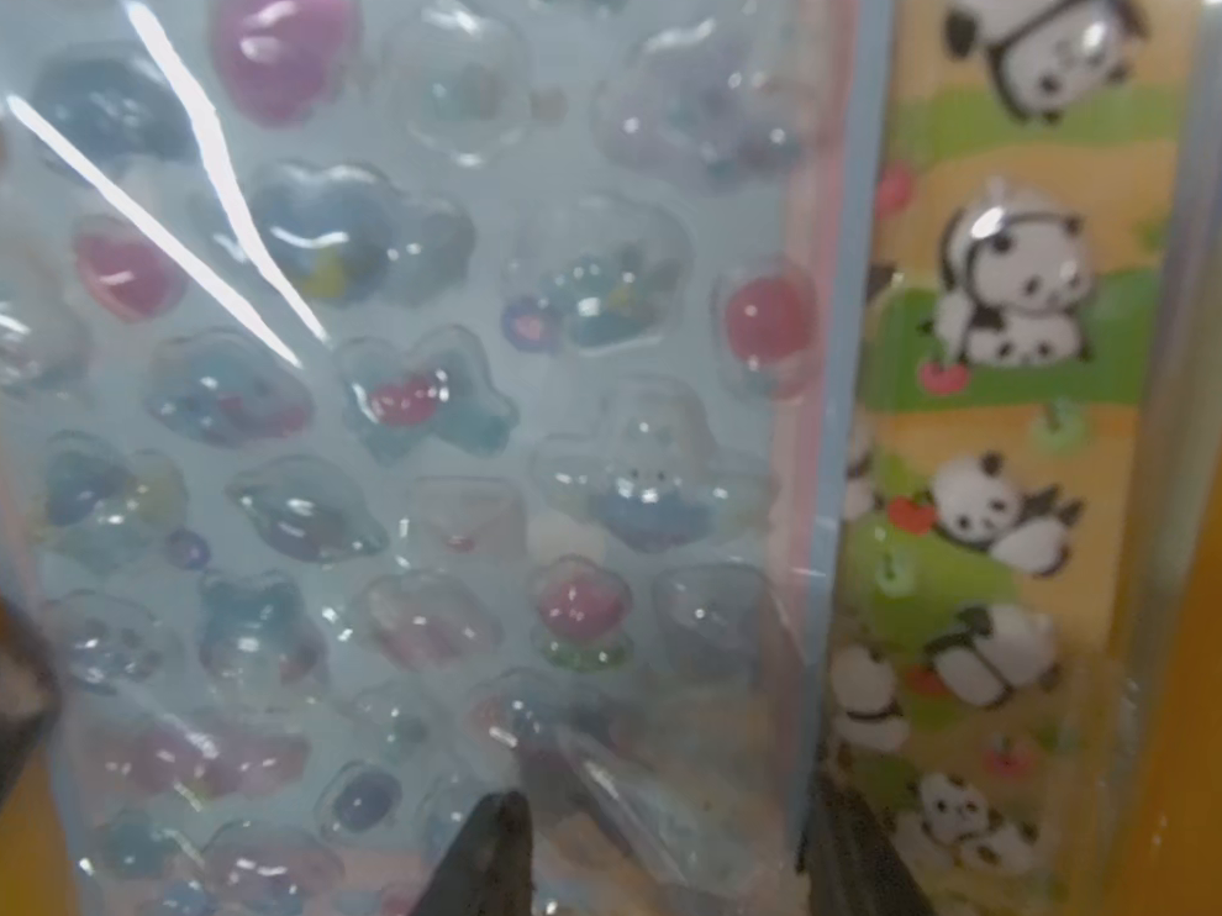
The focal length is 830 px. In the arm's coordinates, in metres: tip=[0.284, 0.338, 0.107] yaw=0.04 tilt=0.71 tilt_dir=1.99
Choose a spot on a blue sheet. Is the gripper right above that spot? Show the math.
Blue sheet: at (410, 285)
Spot straight below the gripper: (699, 786)
Gap right in the image ≈ -0.016 m
Gap up in the image ≈ 0.052 m
Image right, in the arm's axes = (cos(yaw), sin(yaw)) = (cos(0.04), sin(0.04)) = (0.999, 0.040)
Image up, in the arm's axes = (-sin(yaw), cos(yaw)) = (-0.040, 0.999)
Move = gap right × image right + gap up × image up = -0.016 × (0.999, 0.040) + 0.052 × (-0.040, 0.999) = (-0.018, 0.051) m
Goal = tip + move = (0.284, 0.338) + (-0.018, 0.051) = (0.266, 0.389) m
Distance to move = √((-0.018)² + 0.051²) = 0.054 m
Lined up (within 0.02 m)? 0.054 ≥ 0.02, so no
